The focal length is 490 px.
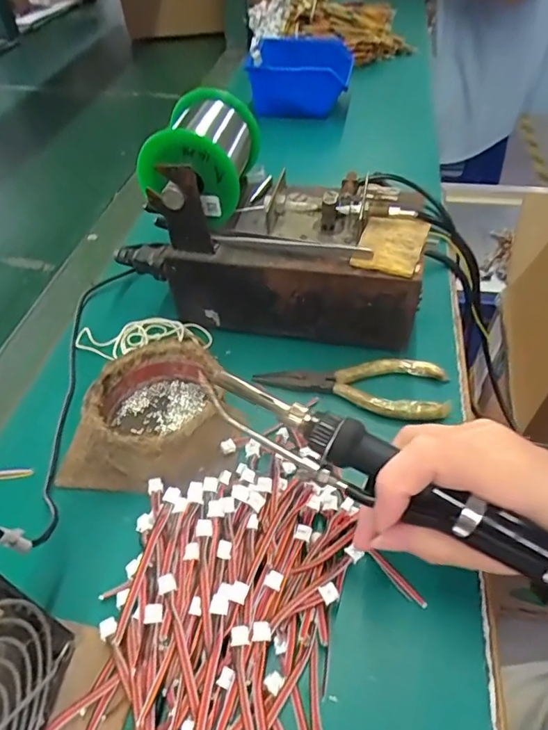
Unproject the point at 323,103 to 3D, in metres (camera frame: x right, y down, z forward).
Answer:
(0.064, -0.337, 0.633)

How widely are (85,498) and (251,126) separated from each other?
0.281m

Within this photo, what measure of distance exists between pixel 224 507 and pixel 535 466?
0.148 meters

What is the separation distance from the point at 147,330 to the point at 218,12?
76.3 centimetres

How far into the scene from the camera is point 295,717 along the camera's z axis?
220 millimetres

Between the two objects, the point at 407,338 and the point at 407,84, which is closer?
the point at 407,338

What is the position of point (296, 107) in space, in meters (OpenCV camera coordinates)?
(0.030, -0.337, 0.643)

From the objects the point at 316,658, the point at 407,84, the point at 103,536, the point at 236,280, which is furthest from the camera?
the point at 407,84

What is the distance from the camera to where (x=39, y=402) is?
0.346 m

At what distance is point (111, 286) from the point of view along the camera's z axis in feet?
1.385

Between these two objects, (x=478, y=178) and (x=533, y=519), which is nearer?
(x=533, y=519)

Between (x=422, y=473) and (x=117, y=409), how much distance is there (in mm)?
218

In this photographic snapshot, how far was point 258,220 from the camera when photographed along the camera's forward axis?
1.209ft

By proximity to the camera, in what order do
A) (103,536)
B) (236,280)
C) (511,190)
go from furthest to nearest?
(511,190), (236,280), (103,536)

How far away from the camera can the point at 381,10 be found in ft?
2.644

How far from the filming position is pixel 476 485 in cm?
20.0

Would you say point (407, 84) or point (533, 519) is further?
point (407, 84)

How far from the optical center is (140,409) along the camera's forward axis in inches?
13.21

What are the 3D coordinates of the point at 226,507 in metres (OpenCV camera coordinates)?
(-0.025, 0.073, 0.254)

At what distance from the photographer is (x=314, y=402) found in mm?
341

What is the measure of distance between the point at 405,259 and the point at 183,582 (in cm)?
23.2

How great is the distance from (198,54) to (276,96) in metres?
0.370

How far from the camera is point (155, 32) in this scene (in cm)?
90.9
